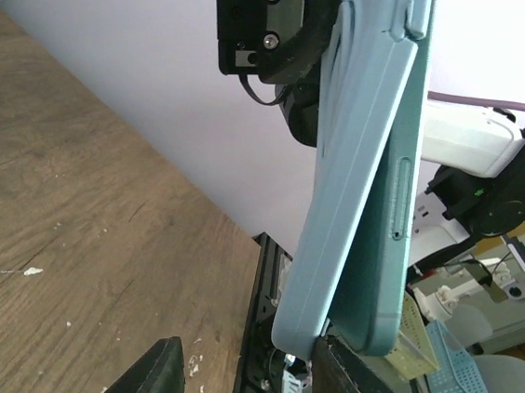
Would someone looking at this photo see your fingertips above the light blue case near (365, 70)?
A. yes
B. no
B

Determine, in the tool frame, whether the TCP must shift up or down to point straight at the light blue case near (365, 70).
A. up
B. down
A

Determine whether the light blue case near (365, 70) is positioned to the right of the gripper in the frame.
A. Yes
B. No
A

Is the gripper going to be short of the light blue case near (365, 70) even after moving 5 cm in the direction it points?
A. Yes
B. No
B

